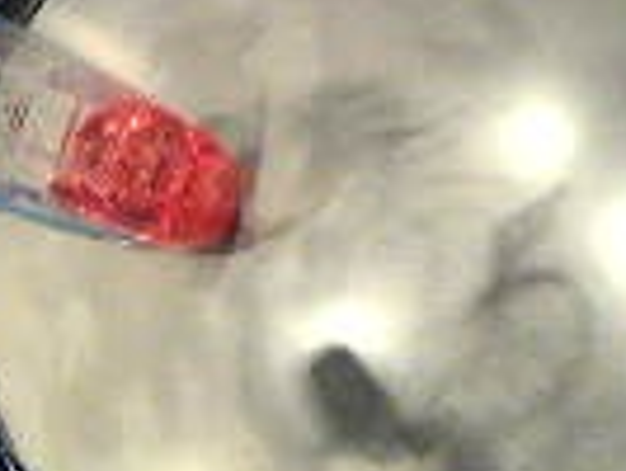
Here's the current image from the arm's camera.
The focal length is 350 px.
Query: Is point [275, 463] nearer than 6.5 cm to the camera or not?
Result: No.
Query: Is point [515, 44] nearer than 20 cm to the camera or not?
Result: Yes.
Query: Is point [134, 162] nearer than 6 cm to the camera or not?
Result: No.
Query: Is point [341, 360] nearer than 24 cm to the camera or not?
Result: Yes.
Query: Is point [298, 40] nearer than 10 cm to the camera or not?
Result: No.
